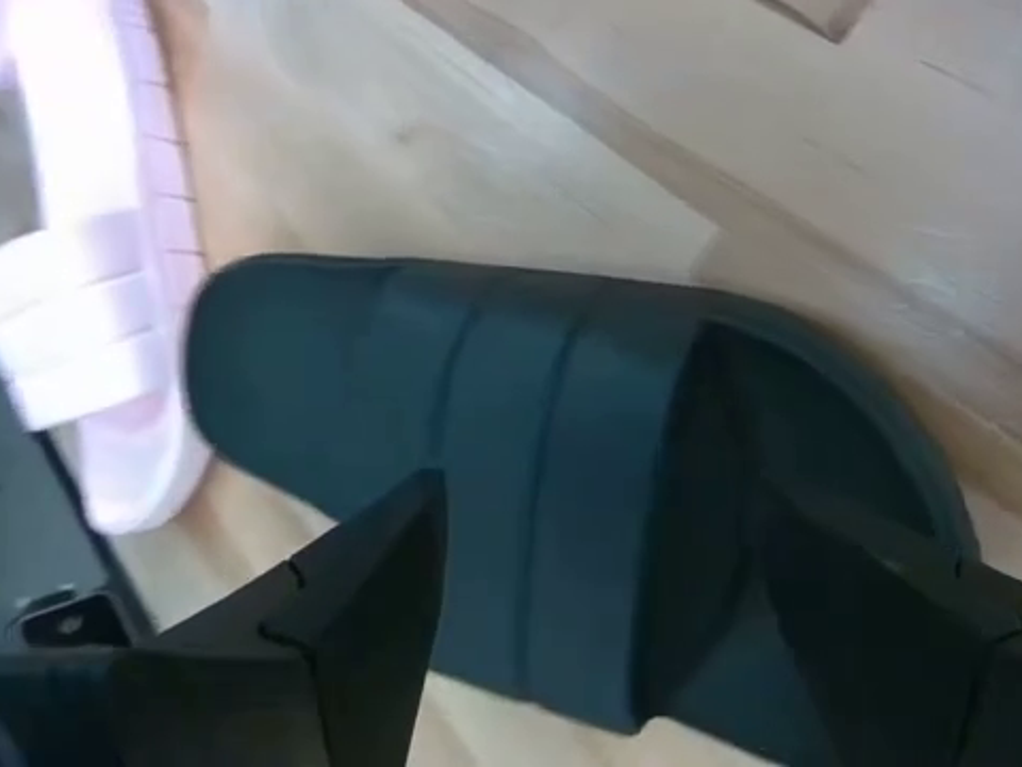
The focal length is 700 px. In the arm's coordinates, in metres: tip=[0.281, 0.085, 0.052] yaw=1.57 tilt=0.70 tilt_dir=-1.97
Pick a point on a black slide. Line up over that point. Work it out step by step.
Black slide: at (578, 491)
Where the gripper would land: (703, 462)
Offset right in the picture: about -0.020 m
Offset up in the picture: about -0.007 m
Picture right, in the arm's axes = (cos(yaw), sin(yaw)) = (cos(1.57), sin(1.57)) = (0.001, 1.000)
Picture up, in the arm's axes = (-sin(yaw), cos(yaw)) = (-1.000, 0.001)
Move = offset right * picture right + offset up * picture up = -0.020 * (0.001, 1.000) + (-0.007) * (-1.000, 0.001) = (0.007, -0.020) m
Goal = tip + move = (0.281, 0.085) + (0.007, -0.020) = (0.288, 0.065) m
Length of the move = sqrt(0.007^2 + (-0.020)^2) = 0.021 m
Already lined up (within 0.02 m)? 0.021 >= 0.02, so no
